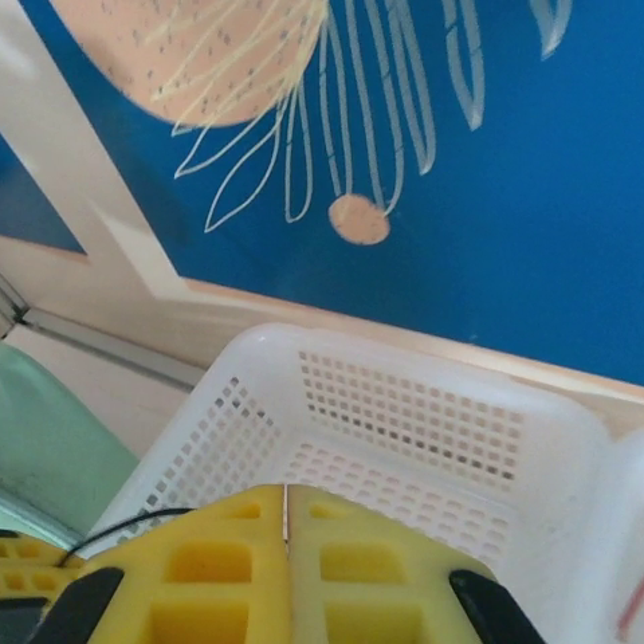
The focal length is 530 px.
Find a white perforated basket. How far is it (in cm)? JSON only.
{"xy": [483, 459], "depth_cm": 35.9}
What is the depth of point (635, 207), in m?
0.205
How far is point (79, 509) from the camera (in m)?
0.339
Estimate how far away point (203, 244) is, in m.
0.395
